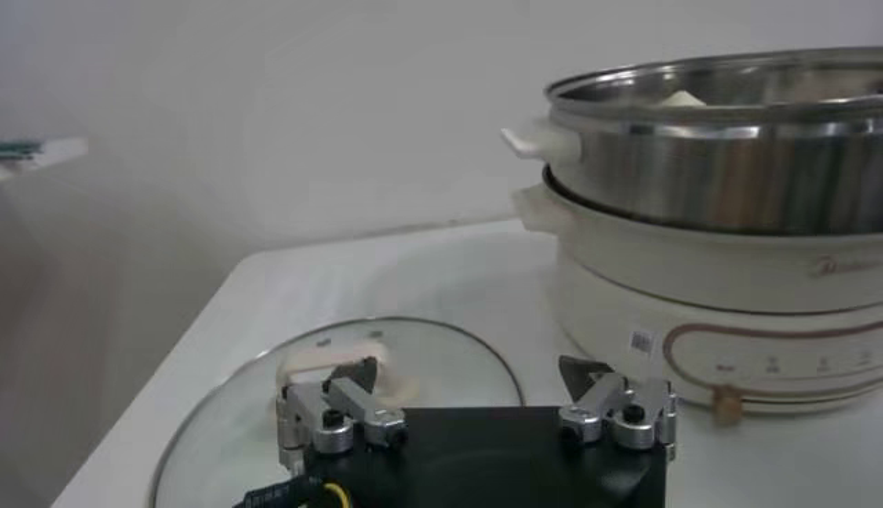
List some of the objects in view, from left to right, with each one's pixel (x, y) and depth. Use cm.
glass pot lid: [226, 447], 35.4 cm
white food piece: [682, 98], 41.2 cm
white electric cooker: [737, 323], 28.6 cm
stainless steel steamer pot: [787, 142], 23.2 cm

